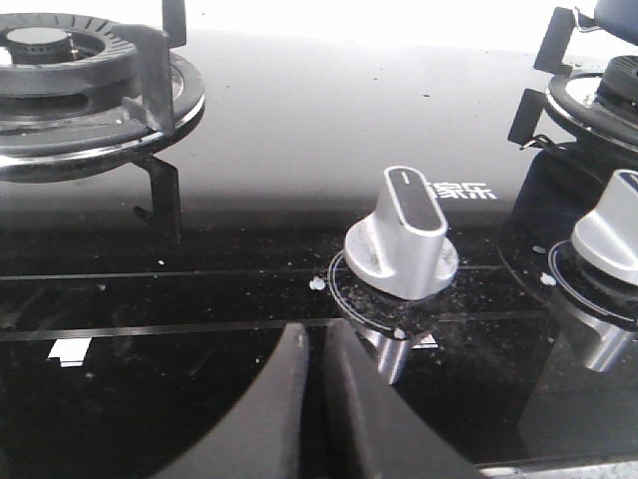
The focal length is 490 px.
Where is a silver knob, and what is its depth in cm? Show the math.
Location: (400, 249)
Edge pixels: (380, 288), (434, 199)
Apparent size = √((434 − 380)² + (288 − 199)²) = 104 px
Actual size ≈ 3.7 cm
Distance = focal length × actual size ÷ apparent size = 490 × 3.7 ÷ 104 = 17.4 cm
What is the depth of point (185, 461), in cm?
6.2
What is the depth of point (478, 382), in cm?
16.1
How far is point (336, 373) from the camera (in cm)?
9.0
